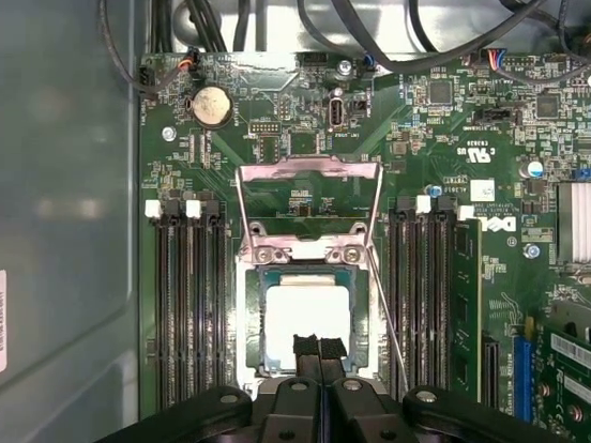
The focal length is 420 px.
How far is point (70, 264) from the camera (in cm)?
16.5
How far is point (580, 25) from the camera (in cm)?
24.2
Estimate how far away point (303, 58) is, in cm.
22.9
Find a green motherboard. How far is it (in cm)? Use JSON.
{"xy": [472, 150], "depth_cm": 22.9}
